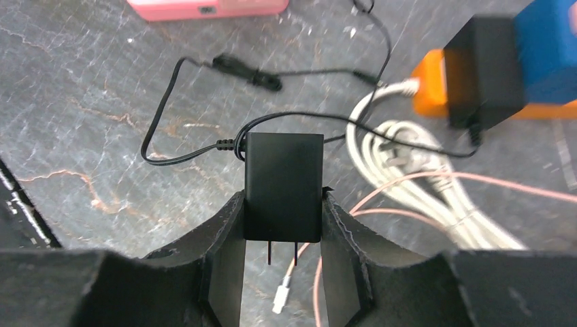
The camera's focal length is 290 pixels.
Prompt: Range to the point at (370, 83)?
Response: 0.277 m

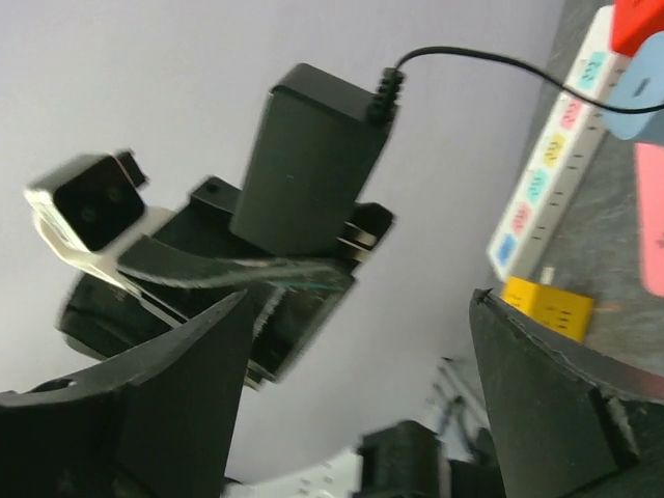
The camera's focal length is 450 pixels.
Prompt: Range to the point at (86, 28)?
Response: 0.680 m

